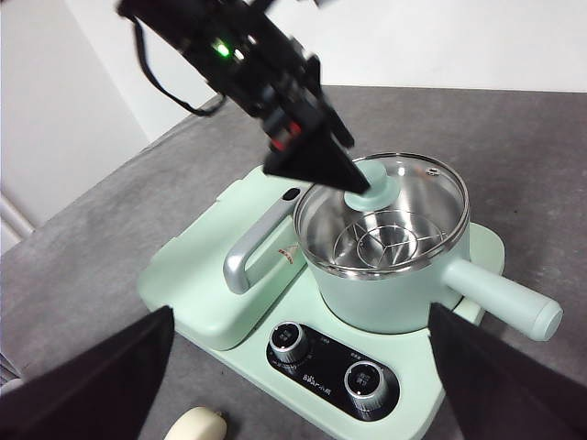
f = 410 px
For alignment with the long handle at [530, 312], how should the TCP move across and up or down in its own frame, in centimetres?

right: 15.7 centimetres / down: 9.1 centimetres

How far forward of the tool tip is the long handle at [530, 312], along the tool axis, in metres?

0.139 metres

